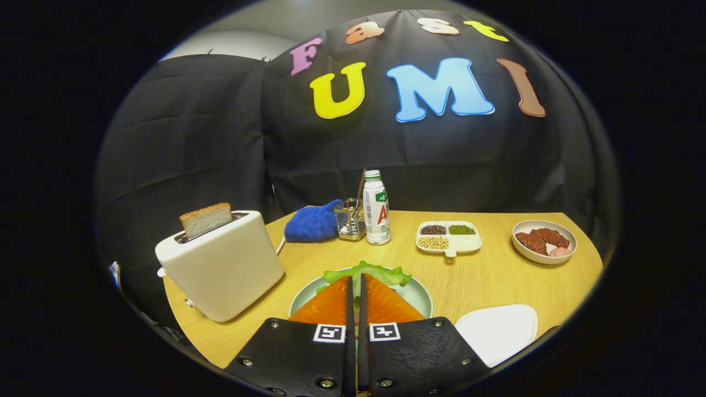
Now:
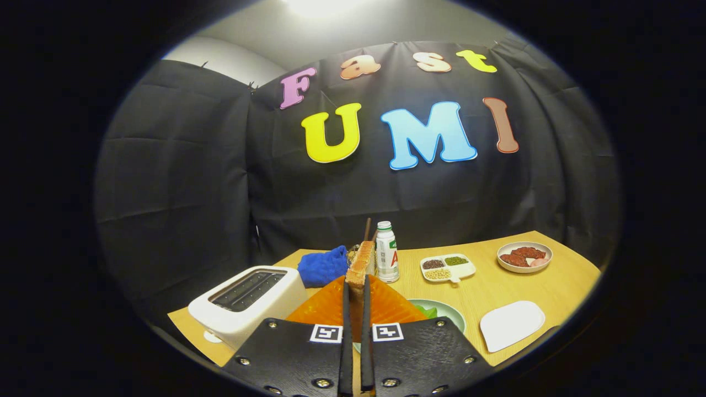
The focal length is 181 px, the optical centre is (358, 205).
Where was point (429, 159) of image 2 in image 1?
[438, 111]
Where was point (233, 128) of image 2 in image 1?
[247, 97]
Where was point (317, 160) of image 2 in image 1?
[324, 116]
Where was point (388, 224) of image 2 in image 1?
[377, 172]
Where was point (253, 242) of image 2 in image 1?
[269, 201]
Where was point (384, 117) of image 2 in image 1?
[389, 72]
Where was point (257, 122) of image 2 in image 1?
[270, 88]
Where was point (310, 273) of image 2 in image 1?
[298, 226]
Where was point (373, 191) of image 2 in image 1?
[379, 146]
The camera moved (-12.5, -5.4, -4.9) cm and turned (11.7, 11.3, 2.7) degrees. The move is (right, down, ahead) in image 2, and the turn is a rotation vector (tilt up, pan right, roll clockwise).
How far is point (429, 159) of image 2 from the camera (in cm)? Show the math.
Match in image 1: (438, 111)
Lens distortion: too large to triangulate
Depth by eye ≈ 63.9 cm
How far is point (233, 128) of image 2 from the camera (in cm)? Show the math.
Match in image 1: (247, 97)
Lens distortion: too large to triangulate
Depth by eye ≈ 79.1 cm
